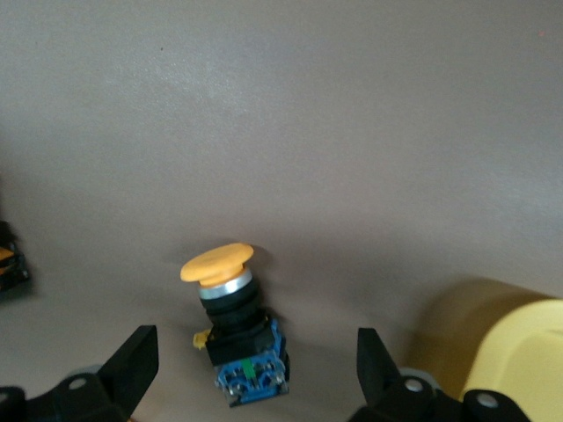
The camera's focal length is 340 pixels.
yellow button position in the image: (235, 334)
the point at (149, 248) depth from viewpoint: 20 centimetres
